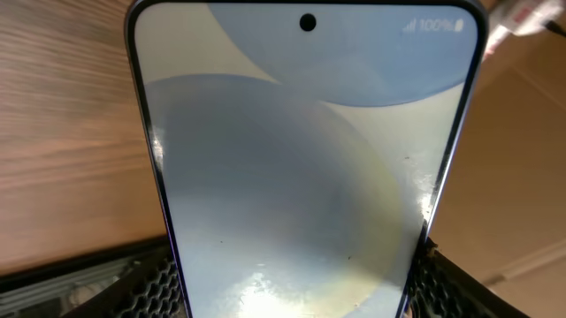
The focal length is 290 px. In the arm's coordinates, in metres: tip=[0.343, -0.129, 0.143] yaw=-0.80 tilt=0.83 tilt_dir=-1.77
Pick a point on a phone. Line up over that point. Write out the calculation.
Phone: pixel (303, 95)
Where the gripper would land: (280, 261)
Gap right in the picture ≈ 0.019 m
Gap up in the picture ≈ 0.050 m
Picture right, in the arm's axes = (cos(yaw), sin(yaw)) = (cos(-0.80), sin(-0.80)) = (0.697, -0.717)
Picture up, in the arm's axes = (-sin(yaw), cos(yaw)) = (0.717, 0.697)
Move = gap right × picture right + gap up × picture up = 0.019 × (0.697, -0.717) + 0.050 × (0.717, 0.697) = (0.049, 0.021) m
New position = tip + move = (0.343, -0.129) + (0.049, 0.021) = (0.392, -0.108) m
Length of the move = √(0.049² + 0.021²) = 0.053 m
Already lined up (within 0.02 m)? 0.053 ≥ 0.02, so no
